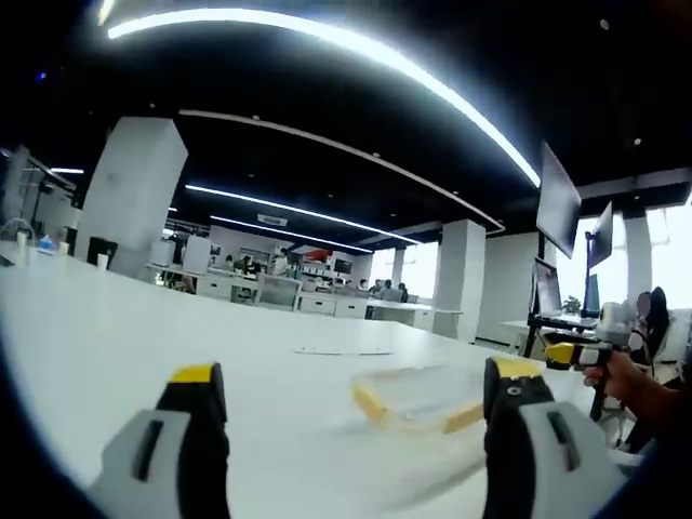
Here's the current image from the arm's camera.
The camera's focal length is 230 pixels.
please estimate depth for pixel <423, 137>
Tell me briefly. -> About 240 centimetres.
Work out how far pixel <296, 414> is from the camera's viewpoint. Answer in a sentence. -> The camera is 25 centimetres from pixel <296, 414>.
how far pixel <279, 362> from pixel <167, 197>
Tell me briefly. -> 334 centimetres
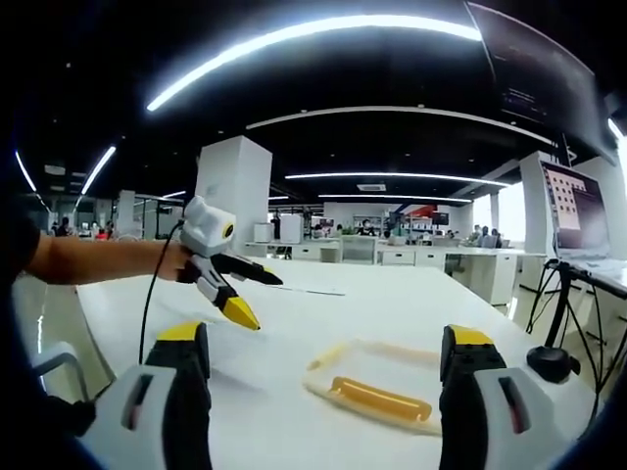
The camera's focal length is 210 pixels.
please estimate depth for pixel <393, 370>
Tell me briefly. -> About 24 centimetres.
Work out how far pixel <491, 174> is from the camera's viewpoint. Answer in a sentence. -> The camera is 390 centimetres from pixel <491, 174>.
how far pixel <255, 201> from pixel <468, 175>
Tell me briefly. -> 513 centimetres
